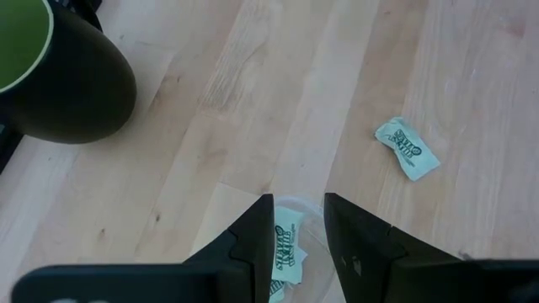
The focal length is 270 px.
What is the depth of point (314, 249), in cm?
22.8
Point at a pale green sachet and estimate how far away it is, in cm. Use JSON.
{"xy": [396, 134], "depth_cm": 24.5}
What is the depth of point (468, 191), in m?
0.232
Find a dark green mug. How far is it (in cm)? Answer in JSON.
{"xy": [68, 87], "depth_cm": 18.7}
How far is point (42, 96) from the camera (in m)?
0.179
